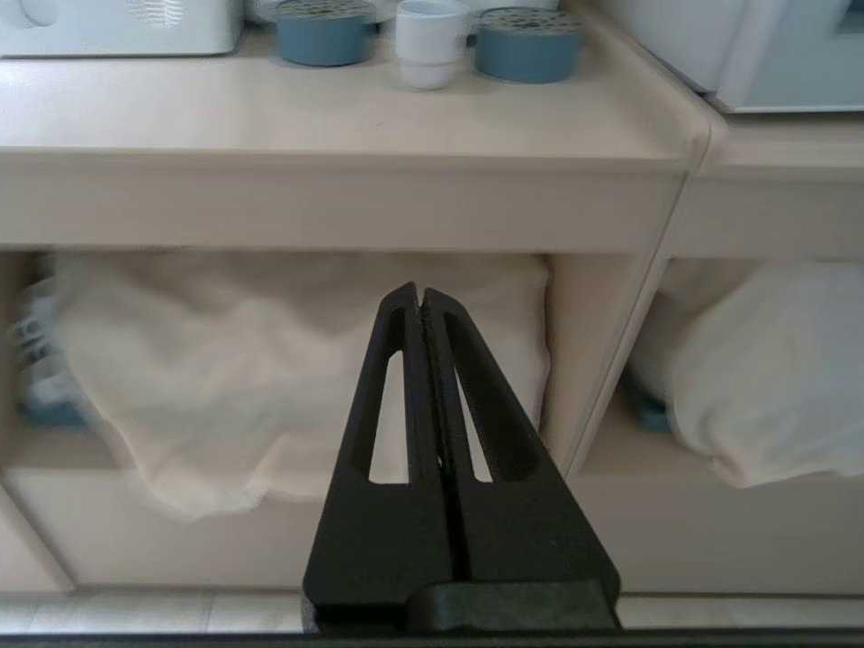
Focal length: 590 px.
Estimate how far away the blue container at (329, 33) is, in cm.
66.5
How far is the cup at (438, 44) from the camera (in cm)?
59.9
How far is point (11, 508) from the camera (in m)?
0.869
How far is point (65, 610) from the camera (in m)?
1.066
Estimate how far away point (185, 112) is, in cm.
56.1
